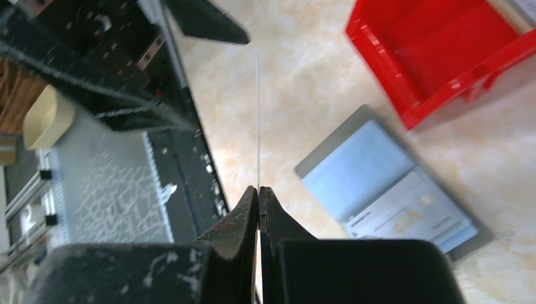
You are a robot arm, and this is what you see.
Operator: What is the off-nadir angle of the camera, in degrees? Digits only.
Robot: 32
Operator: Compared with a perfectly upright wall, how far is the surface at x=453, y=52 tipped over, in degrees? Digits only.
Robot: 88
